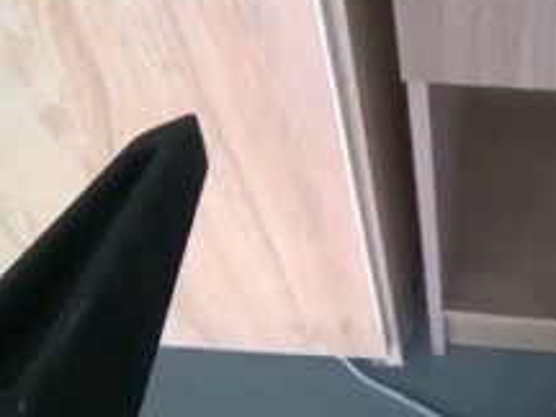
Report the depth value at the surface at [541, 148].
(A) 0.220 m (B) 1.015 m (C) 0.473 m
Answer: (B)
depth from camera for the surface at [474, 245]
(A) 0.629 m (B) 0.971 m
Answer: (B)
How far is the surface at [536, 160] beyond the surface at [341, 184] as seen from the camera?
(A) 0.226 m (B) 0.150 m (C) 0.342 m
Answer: (C)
